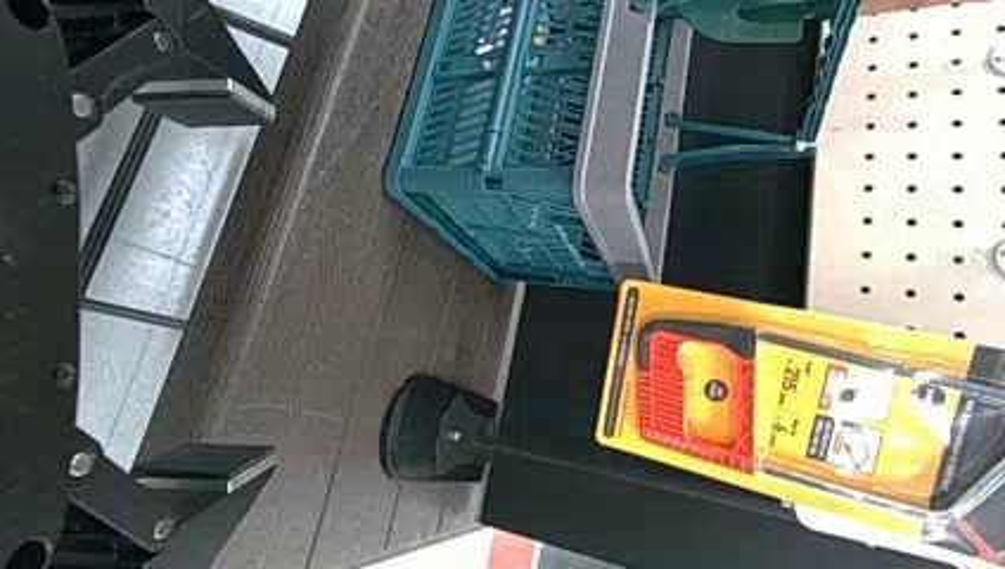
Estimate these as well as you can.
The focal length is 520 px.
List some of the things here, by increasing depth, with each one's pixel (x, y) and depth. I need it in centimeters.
- yellow tool package: [897, 432], 29.3 cm
- teal plastic crate: [487, 138], 30.2 cm
- black rubber foot: [411, 427], 36.7 cm
- white pegboard: [909, 202], 40.8 cm

